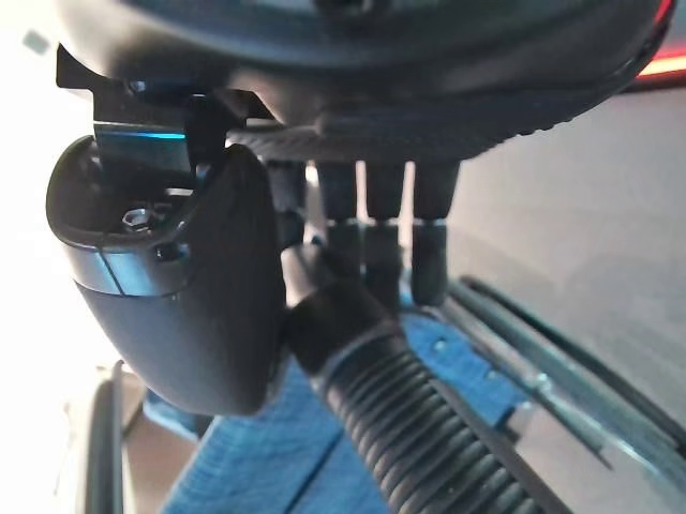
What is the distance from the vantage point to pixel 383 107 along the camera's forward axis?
0.06 meters

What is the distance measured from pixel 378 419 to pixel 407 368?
1.4 centimetres

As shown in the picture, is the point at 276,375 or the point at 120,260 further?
the point at 276,375

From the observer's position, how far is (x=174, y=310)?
62mm

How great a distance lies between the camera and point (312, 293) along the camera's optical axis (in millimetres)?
93

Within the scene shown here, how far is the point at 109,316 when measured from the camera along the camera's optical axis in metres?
0.06

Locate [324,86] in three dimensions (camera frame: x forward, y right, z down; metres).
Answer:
(0.050, -0.003, -0.028)

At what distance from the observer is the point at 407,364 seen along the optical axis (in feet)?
0.26

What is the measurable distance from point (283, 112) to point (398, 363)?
60mm

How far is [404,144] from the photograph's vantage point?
6.9 centimetres

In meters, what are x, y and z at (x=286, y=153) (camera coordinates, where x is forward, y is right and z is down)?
(0.085, -0.014, -0.030)

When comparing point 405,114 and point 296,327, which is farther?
point 296,327

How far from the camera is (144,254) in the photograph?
53 mm

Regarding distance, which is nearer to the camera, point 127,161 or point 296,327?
point 127,161

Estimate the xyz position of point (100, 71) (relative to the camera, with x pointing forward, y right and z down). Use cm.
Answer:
(5.0, -3.7, -3.0)

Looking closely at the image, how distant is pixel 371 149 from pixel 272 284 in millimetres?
39

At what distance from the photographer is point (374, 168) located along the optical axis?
117 millimetres

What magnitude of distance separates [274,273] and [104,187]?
37 millimetres

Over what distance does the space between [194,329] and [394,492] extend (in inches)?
2.04

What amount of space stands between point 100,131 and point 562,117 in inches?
3.21

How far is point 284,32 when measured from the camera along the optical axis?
0.138 ft
